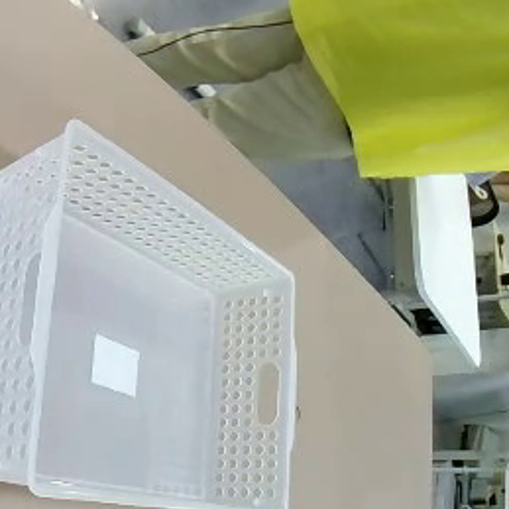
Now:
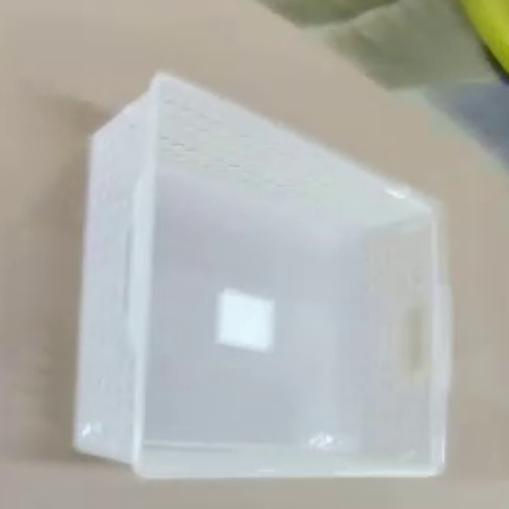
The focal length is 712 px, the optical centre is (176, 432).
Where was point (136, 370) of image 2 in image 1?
[35, 392]
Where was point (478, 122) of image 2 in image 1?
[311, 211]
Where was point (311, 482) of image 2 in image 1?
out of view
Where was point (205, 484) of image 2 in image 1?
out of view
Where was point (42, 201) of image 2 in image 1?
out of view
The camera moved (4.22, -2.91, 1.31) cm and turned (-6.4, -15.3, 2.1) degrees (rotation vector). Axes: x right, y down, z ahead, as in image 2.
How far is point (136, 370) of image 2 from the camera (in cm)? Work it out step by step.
Match in image 1: (35, 392)
Lens distortion: small
With the camera's turn undone = (35, 392) rotated by (6.4, 15.3, -2.1) degrees = (224, 314)
Disparity in x = 224 - 136 = 88 px
Pixels from centre = 224 - 176 = 48 px
Depth = (focal length * move right - pixels from centre * move ahead) / disparity = (712 * 4.22 - 48 * 1.31) / 88 = (3004.64 - 62.88) / 88 = 2941.76 / 88 = 33.4 cm
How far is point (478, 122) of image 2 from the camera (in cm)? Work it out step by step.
Match in image 1: (311, 211)
Lens distortion: too large to triangulate
Estimated depth ≈ 218.8 cm
